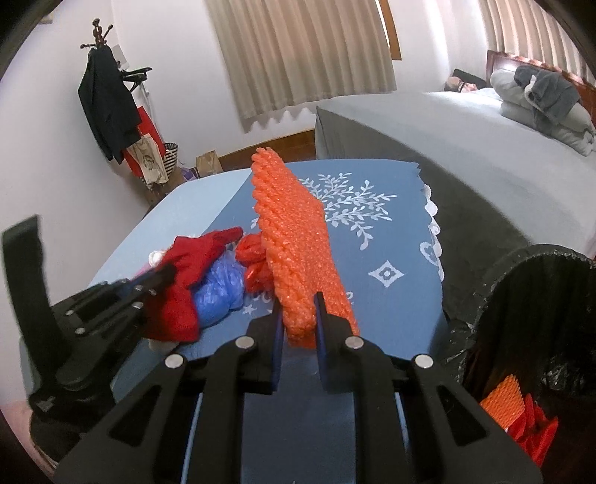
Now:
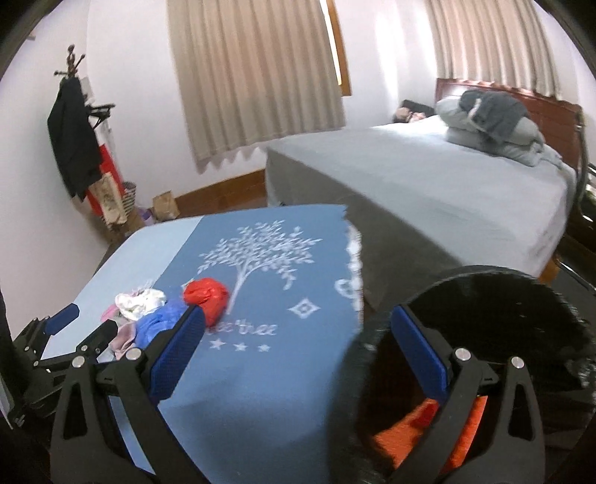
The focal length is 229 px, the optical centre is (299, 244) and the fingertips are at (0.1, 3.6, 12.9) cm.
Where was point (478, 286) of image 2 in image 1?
[559, 268]
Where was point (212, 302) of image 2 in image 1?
[275, 260]
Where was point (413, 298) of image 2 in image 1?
[509, 270]
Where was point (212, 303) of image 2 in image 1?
[274, 261]
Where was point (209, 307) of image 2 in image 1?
[272, 266]
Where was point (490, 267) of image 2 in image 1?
[569, 250]
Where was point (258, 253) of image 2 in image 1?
[325, 206]
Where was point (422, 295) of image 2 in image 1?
[514, 269]
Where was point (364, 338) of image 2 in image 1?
[466, 316]
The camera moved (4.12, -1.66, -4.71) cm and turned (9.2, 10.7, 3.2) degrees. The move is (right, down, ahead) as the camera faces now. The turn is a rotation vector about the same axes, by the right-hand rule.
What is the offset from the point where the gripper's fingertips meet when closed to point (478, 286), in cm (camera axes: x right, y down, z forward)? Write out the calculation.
Same point in image 1: (559, 268)
Lens distortion: too large to triangulate
Depth by eye ≈ 21.3 cm
Right of the camera ≈ 22.0 cm
Down from the camera ≈ 5.1 cm
Offset = (right, down, depth) - fingertips = (22.0, 5.1, 21.3) - (0.1, 3.6, 12.9) = (21.9, 1.5, 8.4) cm
Between the fingers? no
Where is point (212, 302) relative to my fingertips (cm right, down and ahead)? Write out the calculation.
Same point in image 1: (275, 260)
Lens distortion: too large to triangulate
Depth by eye ≈ 24.1 cm
Right of the camera ≈ -9.9 cm
Down from the camera ≈ 6.6 cm
Offset = (right, down, depth) - fingertips = (-9.9, 6.6, 24.1) - (0.1, 3.6, 12.9) = (-10.0, 3.0, 11.2) cm
Between the fingers? no
